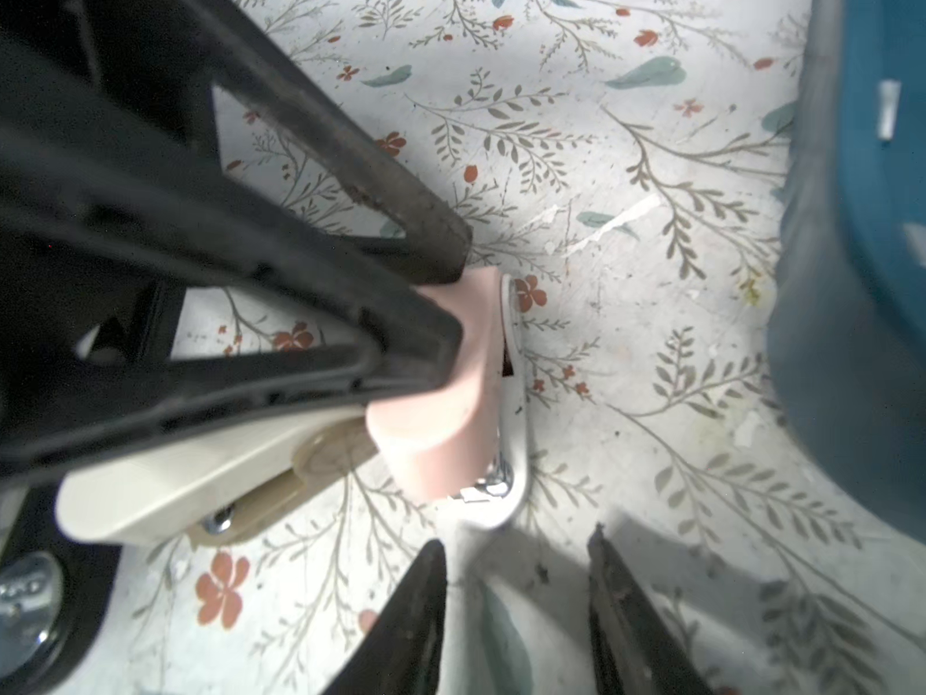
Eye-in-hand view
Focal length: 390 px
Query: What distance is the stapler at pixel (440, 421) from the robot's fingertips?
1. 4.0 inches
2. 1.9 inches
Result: 2.
